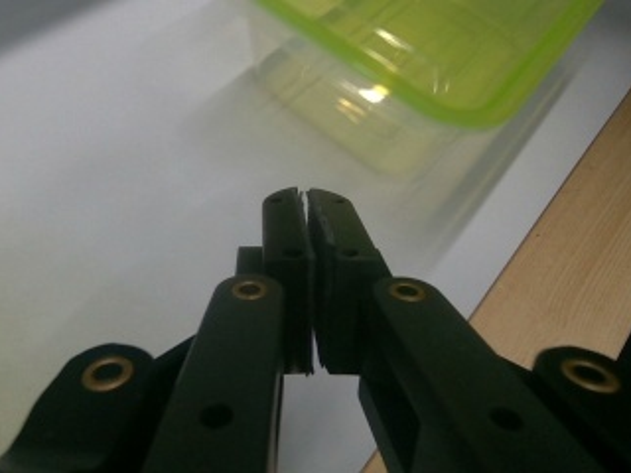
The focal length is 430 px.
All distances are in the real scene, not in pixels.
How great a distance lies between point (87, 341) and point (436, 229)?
132 millimetres

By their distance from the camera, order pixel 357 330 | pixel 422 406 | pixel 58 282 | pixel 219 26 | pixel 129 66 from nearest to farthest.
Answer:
pixel 422 406, pixel 357 330, pixel 58 282, pixel 129 66, pixel 219 26

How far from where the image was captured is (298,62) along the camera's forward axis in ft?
0.651

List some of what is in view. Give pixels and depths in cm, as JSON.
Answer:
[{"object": "container", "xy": [407, 60], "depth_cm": 21.4}]

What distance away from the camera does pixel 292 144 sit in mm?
177

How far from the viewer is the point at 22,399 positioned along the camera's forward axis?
11.5 centimetres

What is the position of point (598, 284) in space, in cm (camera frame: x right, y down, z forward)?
(12.4, 2.1, 20.0)

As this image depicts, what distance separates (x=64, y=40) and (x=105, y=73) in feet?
0.088

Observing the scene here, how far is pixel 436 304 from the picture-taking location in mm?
77

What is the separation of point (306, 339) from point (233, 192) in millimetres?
88

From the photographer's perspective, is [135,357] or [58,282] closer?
[135,357]

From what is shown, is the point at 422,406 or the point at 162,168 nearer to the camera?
the point at 422,406

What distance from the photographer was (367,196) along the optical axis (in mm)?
174

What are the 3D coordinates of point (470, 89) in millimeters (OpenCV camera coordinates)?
(74, -71, 214)

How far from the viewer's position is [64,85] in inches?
6.50

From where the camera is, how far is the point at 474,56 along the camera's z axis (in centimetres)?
22.6

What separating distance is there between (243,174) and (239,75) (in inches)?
2.05

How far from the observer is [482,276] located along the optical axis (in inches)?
6.64
